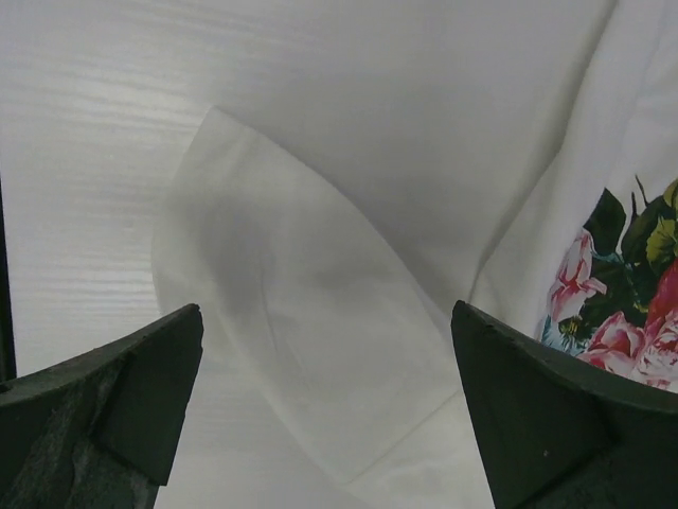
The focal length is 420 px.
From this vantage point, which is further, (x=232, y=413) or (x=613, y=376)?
(x=232, y=413)

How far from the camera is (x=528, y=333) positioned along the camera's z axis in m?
0.228

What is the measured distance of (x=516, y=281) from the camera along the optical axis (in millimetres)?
218

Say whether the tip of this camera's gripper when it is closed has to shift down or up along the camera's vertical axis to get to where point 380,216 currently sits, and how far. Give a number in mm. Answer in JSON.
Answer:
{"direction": "up", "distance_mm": 39}

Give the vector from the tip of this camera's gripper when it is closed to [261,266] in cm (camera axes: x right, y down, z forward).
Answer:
(-3.2, -1.6, 4.2)

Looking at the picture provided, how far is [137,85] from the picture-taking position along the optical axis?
0.528 feet

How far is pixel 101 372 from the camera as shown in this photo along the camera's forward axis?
3.32 inches

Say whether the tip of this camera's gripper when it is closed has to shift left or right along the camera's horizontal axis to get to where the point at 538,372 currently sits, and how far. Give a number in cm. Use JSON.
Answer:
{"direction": "right", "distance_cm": 4.6}

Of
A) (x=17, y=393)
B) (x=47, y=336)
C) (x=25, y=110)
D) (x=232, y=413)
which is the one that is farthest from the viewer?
(x=232, y=413)

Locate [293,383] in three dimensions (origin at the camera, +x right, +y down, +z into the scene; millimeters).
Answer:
(-23, 64, 212)

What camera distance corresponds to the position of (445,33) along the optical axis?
0.577ft

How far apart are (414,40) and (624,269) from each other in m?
0.169

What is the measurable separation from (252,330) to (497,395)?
0.403 feet

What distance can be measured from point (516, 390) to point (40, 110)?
0.623ft

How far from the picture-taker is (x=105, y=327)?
18.7 cm

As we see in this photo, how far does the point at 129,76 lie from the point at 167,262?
0.250 feet

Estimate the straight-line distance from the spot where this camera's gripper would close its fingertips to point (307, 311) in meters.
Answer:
0.054

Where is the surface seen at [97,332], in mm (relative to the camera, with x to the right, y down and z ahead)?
(-109, 34, 187)

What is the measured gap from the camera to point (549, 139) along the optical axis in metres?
0.199

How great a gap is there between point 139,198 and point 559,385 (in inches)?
6.51

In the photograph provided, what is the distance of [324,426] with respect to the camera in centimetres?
22.3

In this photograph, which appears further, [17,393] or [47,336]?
[47,336]

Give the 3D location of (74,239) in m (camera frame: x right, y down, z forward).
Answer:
(-0.112, -0.008, 0.174)

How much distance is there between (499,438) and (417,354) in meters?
0.113

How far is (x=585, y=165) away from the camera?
0.206 metres

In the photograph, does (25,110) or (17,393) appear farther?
(25,110)

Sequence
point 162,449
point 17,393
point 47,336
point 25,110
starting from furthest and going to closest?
1. point 47,336
2. point 25,110
3. point 162,449
4. point 17,393
